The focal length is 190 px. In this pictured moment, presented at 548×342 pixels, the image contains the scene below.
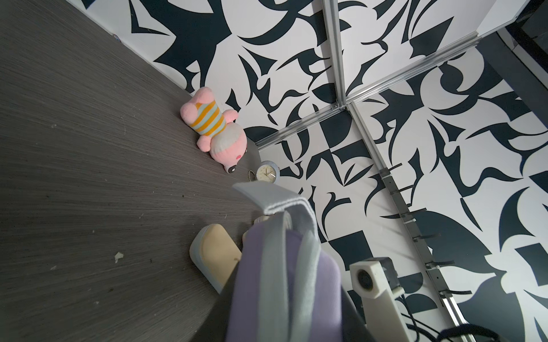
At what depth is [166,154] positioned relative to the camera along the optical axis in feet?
1.20

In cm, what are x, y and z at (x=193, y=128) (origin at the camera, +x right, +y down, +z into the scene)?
(-19.8, -7.9, 44.5)

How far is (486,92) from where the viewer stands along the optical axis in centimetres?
66.9

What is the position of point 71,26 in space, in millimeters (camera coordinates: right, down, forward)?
(-315, -195, 289)

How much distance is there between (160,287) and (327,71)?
699 millimetres

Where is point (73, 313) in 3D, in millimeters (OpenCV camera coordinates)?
(-199, 134, 185)

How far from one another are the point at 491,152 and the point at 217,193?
2.841ft

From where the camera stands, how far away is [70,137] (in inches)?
9.20

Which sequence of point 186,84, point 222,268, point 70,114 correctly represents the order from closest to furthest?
point 70,114, point 222,268, point 186,84

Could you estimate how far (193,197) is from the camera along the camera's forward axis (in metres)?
0.39

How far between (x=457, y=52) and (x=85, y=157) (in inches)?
43.61

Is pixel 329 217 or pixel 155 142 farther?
pixel 329 217

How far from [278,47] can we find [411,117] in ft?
1.86

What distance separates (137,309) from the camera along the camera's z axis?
0.23m

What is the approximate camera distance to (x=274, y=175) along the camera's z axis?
2.194 ft

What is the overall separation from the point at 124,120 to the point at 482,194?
0.96m

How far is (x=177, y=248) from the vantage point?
0.32 meters

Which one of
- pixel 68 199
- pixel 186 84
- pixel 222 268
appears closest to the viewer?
pixel 68 199

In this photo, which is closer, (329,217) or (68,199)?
(68,199)

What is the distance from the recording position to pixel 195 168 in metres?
0.43

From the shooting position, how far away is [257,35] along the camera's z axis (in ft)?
1.59

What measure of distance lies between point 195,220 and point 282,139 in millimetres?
611

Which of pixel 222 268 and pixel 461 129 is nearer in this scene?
pixel 222 268
